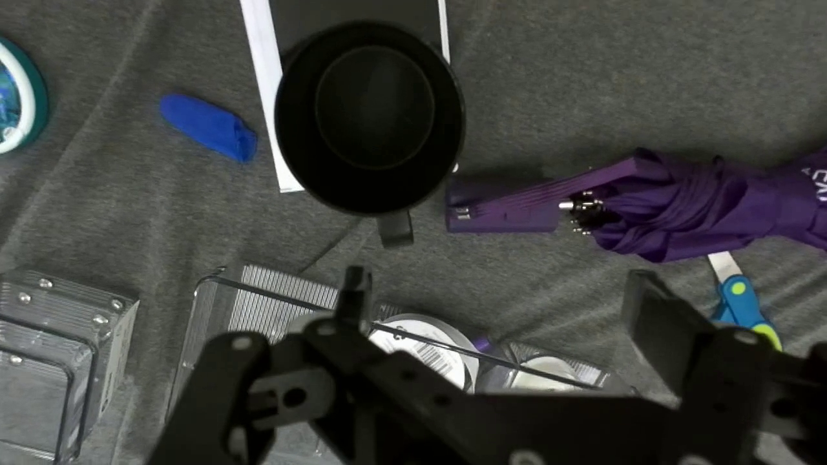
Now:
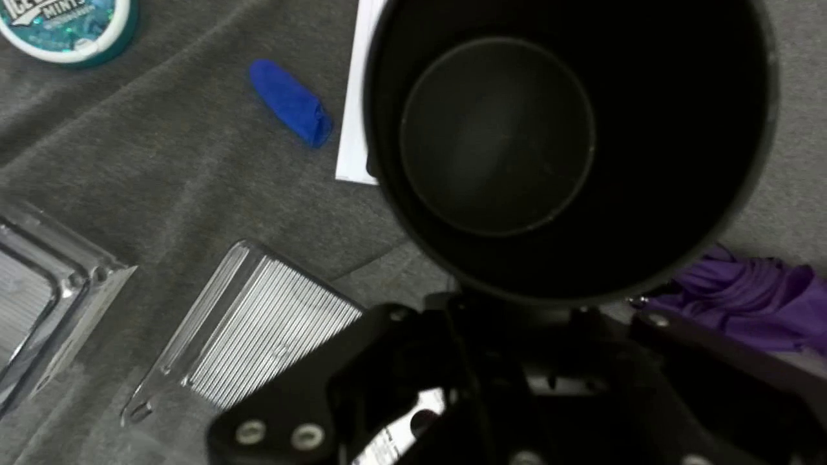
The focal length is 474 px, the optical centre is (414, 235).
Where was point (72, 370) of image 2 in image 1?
[127, 380]
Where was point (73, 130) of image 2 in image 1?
[40, 203]
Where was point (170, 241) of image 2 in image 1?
[158, 271]
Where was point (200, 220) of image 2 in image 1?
[175, 249]
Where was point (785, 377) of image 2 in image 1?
on the gripper
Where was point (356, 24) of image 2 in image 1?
[246, 25]
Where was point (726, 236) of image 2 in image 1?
[674, 138]
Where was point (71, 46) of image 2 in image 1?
[1, 138]
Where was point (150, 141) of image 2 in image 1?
[106, 194]
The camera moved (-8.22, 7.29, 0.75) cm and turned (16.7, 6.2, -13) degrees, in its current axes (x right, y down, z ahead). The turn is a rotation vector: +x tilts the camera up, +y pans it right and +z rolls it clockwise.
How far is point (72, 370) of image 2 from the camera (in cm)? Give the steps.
Match in image 1: (127, 380)
Lens distortion: small
Corrected for the turn = (127, 380) rotated by (-16.7, -6.2, 13) degrees = (-43, 475)
Parallax in x = -43 - 72 = -115 px
Pixels from centre = -43 - 414 = -457 px
Depth = (focal length × move right - pixels from centre × move ahead) / parallax = (474 × (-8.22) - (-457) × 0.75) / (-115) = (-3896.28 - (-342.75)) / (-115) = -3553.53 / (-115) = 30.9 cm
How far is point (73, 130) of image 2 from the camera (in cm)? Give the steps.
Match in image 1: (40, 203)
Lens distortion: small
Corrected for the turn = (40, 203) rotated by (-16.7, -6.2, 13) degrees = (-47, 247)
Parallax in x = -47 - 73 = -120 px
Pixels from centre = -47 - 414 = -461 px
Depth = (focal length × move right - pixels from centre × move ahead) / parallax = (474 × (-8.22) - (-461) × 0.75) / (-120) = (-3896.28 - (-345.75)) / (-120) = -3550.53 / (-120) = 29.6 cm
